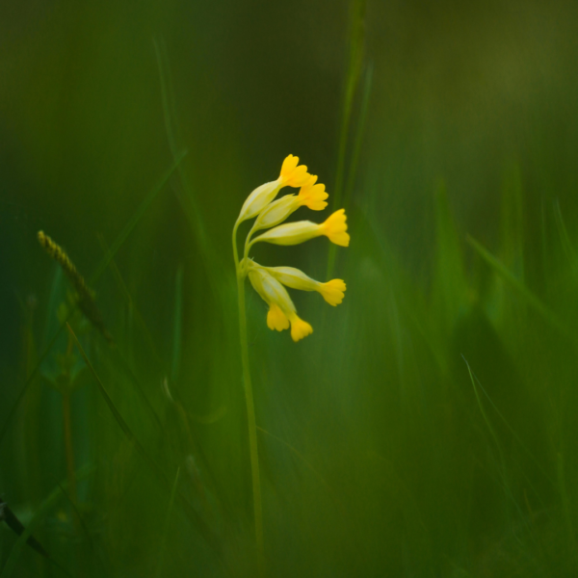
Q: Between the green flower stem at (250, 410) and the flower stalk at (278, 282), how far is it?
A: approximately 1.7 in
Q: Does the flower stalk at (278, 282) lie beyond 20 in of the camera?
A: nope
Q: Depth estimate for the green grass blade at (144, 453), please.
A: approximately 8.5 in
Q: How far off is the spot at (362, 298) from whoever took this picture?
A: approximately 11.4 in
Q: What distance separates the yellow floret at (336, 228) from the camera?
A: approximately 8.7 in
